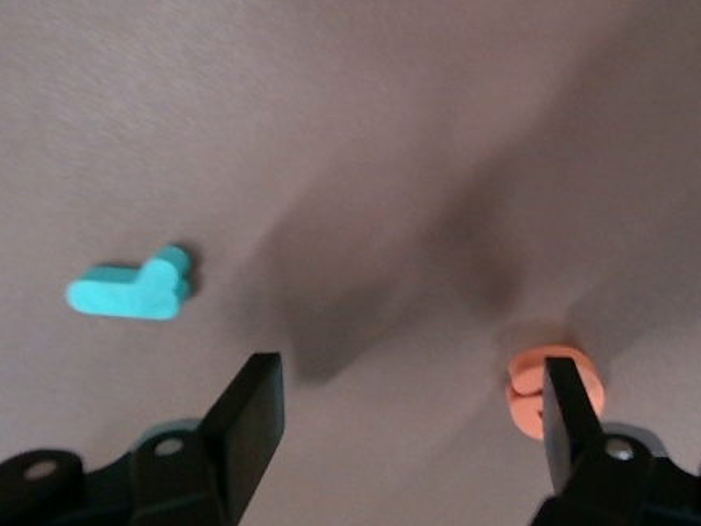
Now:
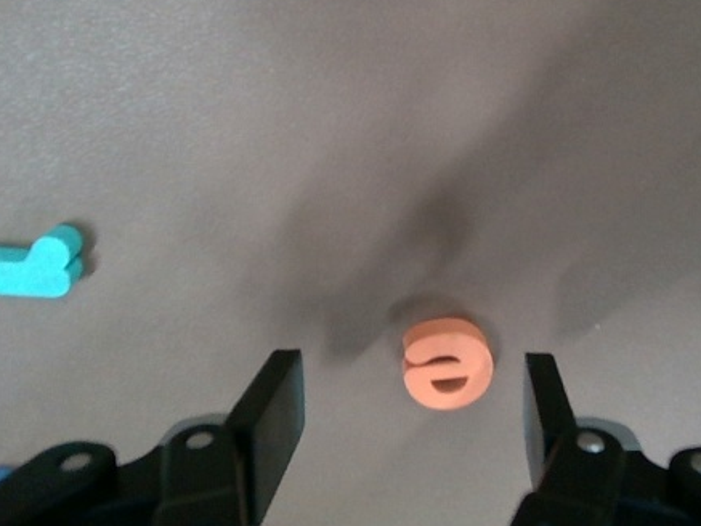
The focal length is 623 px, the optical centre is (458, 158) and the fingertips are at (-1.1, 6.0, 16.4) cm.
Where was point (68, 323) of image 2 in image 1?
[175, 344]
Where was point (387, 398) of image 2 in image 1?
[496, 429]
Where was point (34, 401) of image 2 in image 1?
[141, 420]
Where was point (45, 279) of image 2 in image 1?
[154, 301]
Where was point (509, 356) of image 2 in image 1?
[619, 387]
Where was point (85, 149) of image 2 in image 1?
[182, 168]
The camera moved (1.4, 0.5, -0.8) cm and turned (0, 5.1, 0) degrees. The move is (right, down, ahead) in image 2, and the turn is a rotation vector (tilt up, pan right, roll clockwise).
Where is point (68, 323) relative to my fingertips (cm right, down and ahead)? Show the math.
Same point in image 1: (175, 344)
Lens distortion: small
Corrected for the turn = (175, 344) rotated by (0, -5.1, 0) degrees = (105, 353)
Parallax in x = 105 − 68 = 37 px
Pixels from centre = 105 − 458 = -353 px
Depth = (focal length × move right − pixels from centre × move ahead) ÷ parallax = (623 × 1.4 − (-353) × (-0.8)) ÷ 37 = (872.2 − 282.4) ÷ 37 = 589.8 ÷ 37 = 15.9 cm
Right of the camera ≈ -10.1 cm
Down from the camera ≈ 4.3 cm
From the fingertips = (right, down, depth) − fingertips = (-10.1, 4.3, 15.9) − (-1.1, 6.0, 16.4) = (-9.0, -1.7, -0.5) cm
Would the fingertips close on that exact spot? no
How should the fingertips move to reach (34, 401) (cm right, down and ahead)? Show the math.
Same point in image 1: (141, 420)
Lens distortion: small
Corrected for the turn = (141, 420) rotated by (0, -5.1, 0) degrees = (68, 434)
Parallax in x = 68 − 34 = 34 px
Pixels from centre = 68 − 458 = -390 px
Depth = (focal length × move right − pixels from centre × move ahead) ÷ parallax = (623 × 1.4 − (-390) × (-0.8)) ÷ 34 = (872.2 − 312) ÷ 34 = 560.2 ÷ 34 = 16.5 cm
Right of the camera ≈ -11.4 cm
Down from the camera ≈ 6.5 cm
From the fingertips = (right, down, depth) − fingertips = (-11.4, 6.5, 16.5) − (-1.1, 6.0, 16.4) = (-10.3, 0.5, 0.1) cm
Would the fingertips close on that exact spot? no
